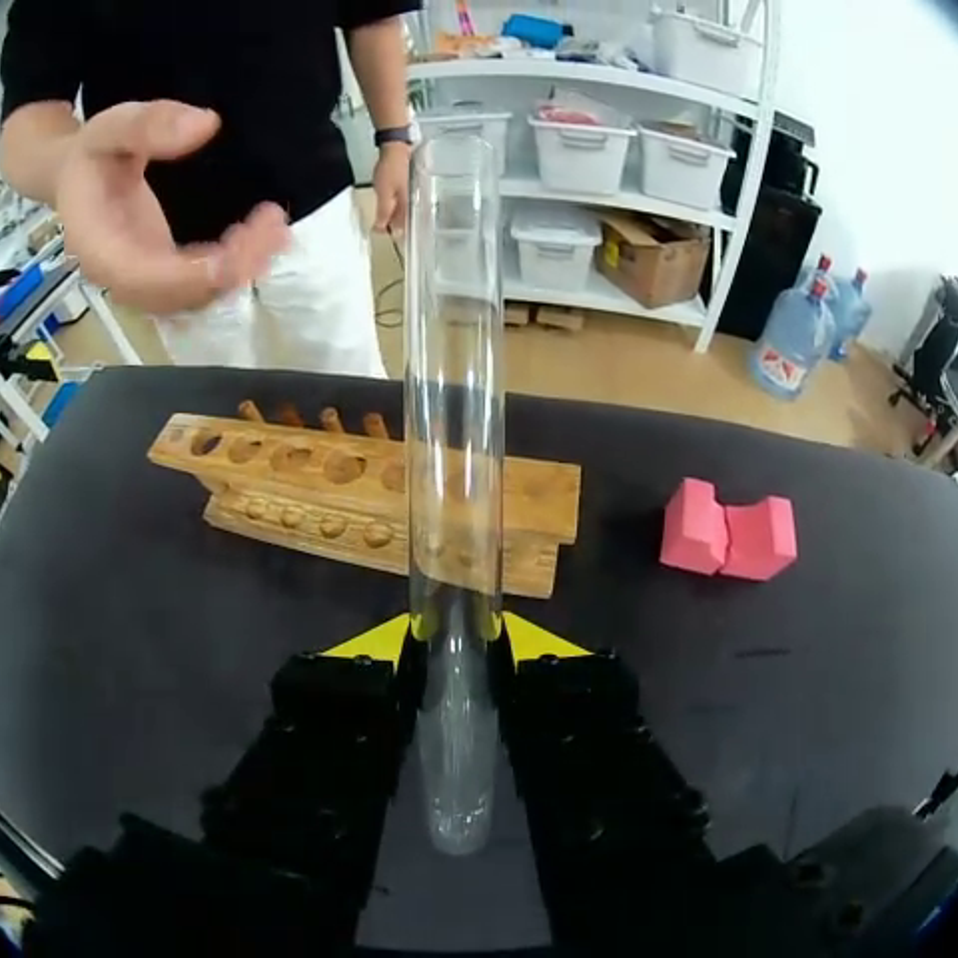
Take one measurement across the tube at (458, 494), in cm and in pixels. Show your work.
True size ≈ 2.1 cm
Opposite edges: (408, 494), (501, 494)
Size in the image = 501 - 408 = 93 px
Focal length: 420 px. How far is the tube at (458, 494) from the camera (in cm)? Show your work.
Distance from the camera = focal length × true size / size in the image = 420 × 2.1 / 93 = 9.5 cm
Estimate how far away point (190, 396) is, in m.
0.344
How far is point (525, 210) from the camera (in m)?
1.358
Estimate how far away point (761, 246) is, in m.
1.140
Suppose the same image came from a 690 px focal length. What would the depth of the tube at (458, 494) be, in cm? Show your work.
Distance from the camera = focal length × true size / size in the image = 690 × 2.1 / 93 = 15.6 cm
